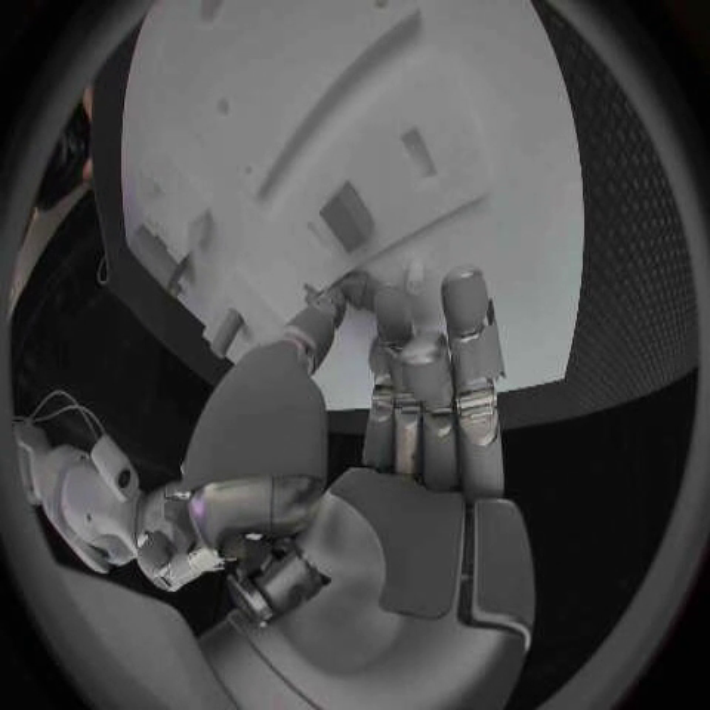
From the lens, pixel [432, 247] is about 99 millimeters away.
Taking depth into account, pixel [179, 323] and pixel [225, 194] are 289 millimeters apart.
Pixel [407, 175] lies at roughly 72 millimeters from the camera.
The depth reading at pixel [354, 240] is 84 millimeters.
